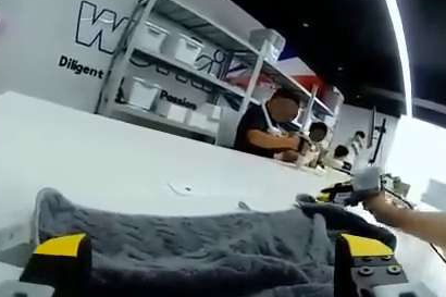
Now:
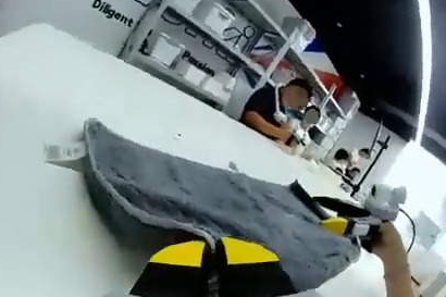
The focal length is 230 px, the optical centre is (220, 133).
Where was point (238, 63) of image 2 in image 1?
[216, 90]
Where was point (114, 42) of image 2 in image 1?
[89, 98]
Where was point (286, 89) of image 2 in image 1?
[272, 103]
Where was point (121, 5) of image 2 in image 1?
[87, 59]
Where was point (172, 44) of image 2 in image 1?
[147, 86]
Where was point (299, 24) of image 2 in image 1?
[267, 35]
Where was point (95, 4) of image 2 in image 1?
[61, 62]
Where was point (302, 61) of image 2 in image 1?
[279, 71]
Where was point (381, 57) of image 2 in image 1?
[353, 44]
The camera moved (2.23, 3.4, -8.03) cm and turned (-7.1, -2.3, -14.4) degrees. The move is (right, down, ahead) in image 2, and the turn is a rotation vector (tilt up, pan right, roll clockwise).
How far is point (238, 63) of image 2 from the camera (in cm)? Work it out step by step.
Same point in image 1: (216, 90)
Lens distortion: small
With the camera's turn undone = (216, 90) rotated by (7.1, 2.3, 14.4) degrees = (240, 61)
Disparity in x = 240 - 238 = 2 px, too small to triangulate
Depth ≈ 323.1 cm
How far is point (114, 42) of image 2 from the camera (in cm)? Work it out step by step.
Same point in image 1: (89, 98)
Lens distortion: too large to triangulate
Depth ≈ 227.2 cm
